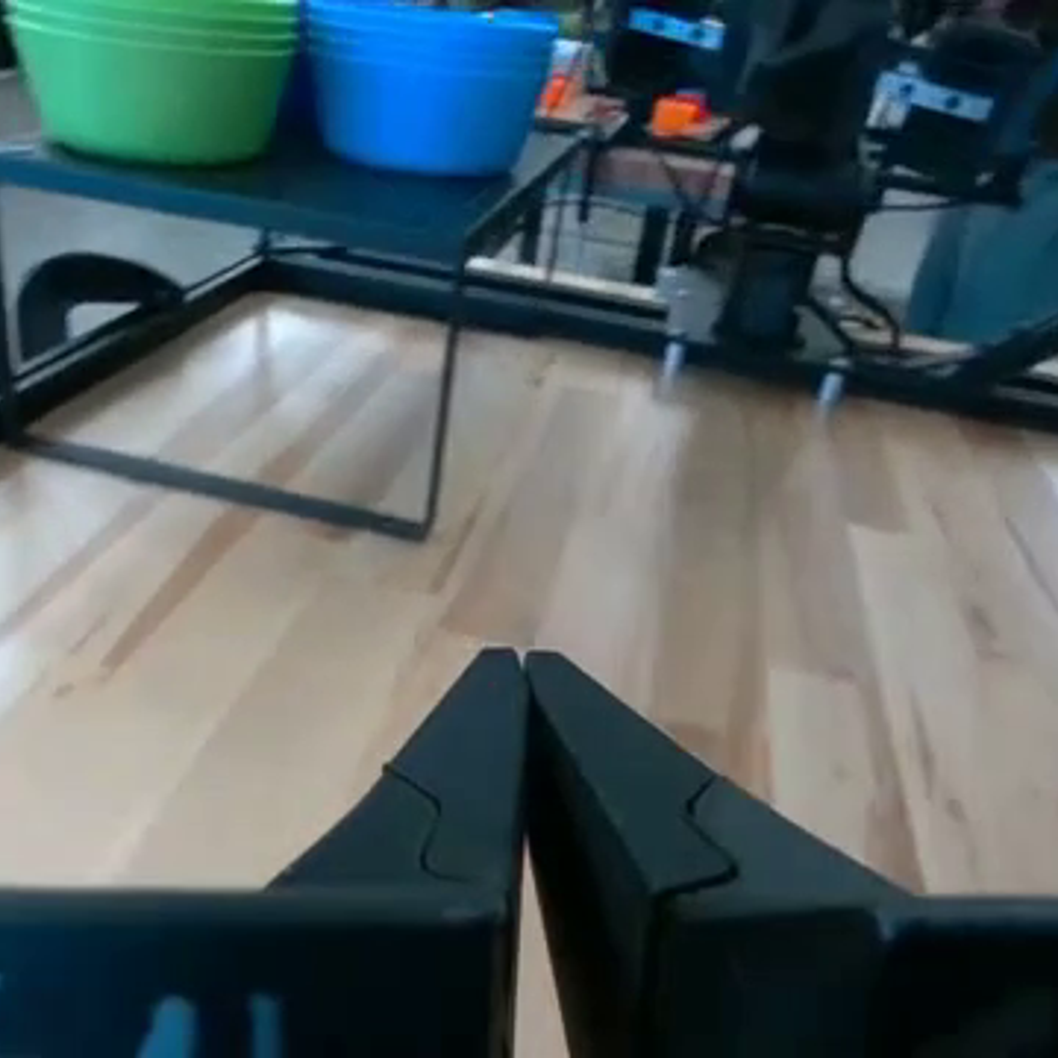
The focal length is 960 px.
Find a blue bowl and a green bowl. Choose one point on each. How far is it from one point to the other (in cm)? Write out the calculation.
Blue bowl: pixel (412, 119), depth ≈ 42.0 cm
Green bowl: pixel (136, 101), depth ≈ 37.7 cm
Gap in the image plane ≈ 10.9 cm
Depth gap = 42.0 - 37.7 = 4.3 cm
Straight-line distance = sqrt(gap in the image plane^2 + depth gap^2) = sqrt(10.9^2 + 4.3^2) = 11.7 cm
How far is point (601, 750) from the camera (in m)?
0.079
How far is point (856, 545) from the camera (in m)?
0.464
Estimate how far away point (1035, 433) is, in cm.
63.1
